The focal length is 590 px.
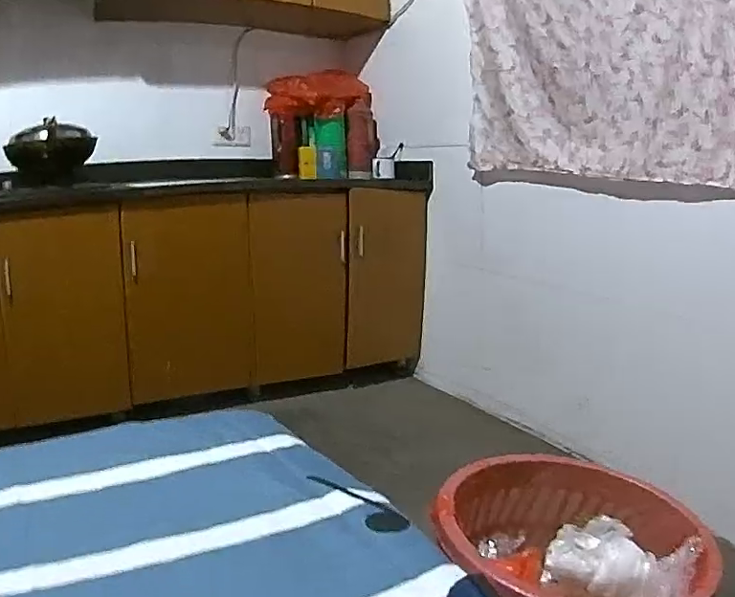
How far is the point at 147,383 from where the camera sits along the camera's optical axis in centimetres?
173.3

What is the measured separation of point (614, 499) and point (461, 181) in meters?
1.66

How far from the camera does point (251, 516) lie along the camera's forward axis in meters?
0.44

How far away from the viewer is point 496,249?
6.550 ft

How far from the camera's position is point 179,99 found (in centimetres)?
218.6

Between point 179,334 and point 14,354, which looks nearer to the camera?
point 14,354

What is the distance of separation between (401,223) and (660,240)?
996mm

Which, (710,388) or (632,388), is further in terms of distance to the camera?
(632,388)

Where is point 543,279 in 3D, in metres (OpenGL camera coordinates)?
(0.569, 0.078, -1.848)

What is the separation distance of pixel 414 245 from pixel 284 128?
2.311 feet

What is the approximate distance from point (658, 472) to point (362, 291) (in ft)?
3.90

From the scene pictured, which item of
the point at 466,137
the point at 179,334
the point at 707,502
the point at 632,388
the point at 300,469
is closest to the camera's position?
the point at 300,469

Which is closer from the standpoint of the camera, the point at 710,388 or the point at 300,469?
the point at 300,469

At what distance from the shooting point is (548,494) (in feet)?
1.95

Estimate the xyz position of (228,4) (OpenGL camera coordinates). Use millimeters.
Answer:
(-438, 1130, -1989)

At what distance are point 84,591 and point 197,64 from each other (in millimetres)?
2265

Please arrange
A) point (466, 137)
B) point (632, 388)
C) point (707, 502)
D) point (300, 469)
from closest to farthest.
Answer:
point (300, 469), point (707, 502), point (632, 388), point (466, 137)

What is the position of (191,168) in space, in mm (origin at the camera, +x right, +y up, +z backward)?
(-671, 535, -2251)

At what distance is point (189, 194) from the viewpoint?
1724 millimetres

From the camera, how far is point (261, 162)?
7.935 feet

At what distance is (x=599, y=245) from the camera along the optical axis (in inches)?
65.21

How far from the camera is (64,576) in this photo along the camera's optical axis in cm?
33.3

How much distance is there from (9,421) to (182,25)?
167.5 centimetres
